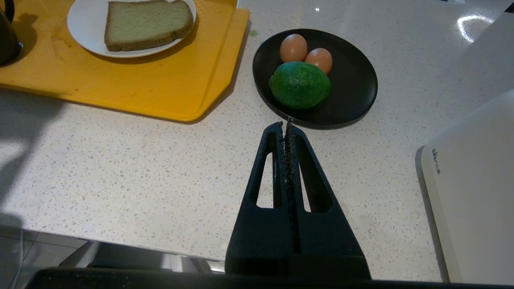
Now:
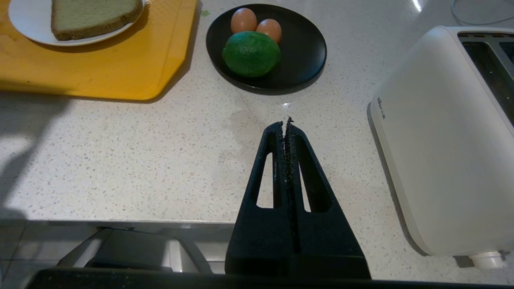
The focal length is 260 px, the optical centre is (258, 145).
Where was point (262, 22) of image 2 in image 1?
[313, 51]
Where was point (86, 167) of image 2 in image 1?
[120, 185]
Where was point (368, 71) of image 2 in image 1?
[419, 112]
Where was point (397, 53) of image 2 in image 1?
[453, 95]
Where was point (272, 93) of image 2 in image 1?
[315, 127]
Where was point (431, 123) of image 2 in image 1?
[504, 196]
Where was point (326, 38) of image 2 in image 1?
[377, 72]
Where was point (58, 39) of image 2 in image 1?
[109, 50]
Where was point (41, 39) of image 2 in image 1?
[93, 48]
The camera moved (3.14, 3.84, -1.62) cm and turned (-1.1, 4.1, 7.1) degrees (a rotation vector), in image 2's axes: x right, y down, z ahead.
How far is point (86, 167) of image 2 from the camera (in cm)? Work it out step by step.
In image 1: (120, 185)
Lens distortion: small
Corrected for the turn = (120, 185) rotated by (1.1, -4.1, -7.1) degrees = (102, 200)
Disparity in y = 200 - 167 = 33 px
Pixels from centre = 200 - 145 = 55 px
Depth = (focal length * move down - pixels from centre * move ahead) / disparity = (260 * 3.84 - 55 * (-1.62)) / 33 = (998.4 - (-89.1)) / 33 = 1087.5 / 33 = 33.0 cm
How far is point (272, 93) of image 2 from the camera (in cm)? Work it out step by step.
In image 1: (315, 127)
Lens distortion: small
Corrected for the turn = (315, 127) rotated by (1.1, -4.1, -7.1) degrees = (293, 117)
Disparity in y = 117 - 93 = 24 px
Pixels from centre = 117 - 145 = -28 px
Depth = (focal length * move down - pixels from centre * move ahead) / disparity = (260 * 3.84 - (-28) * (-1.62)) / 24 = (998.4 - 45.36) / 24 = 953.04 / 24 = 39.7 cm
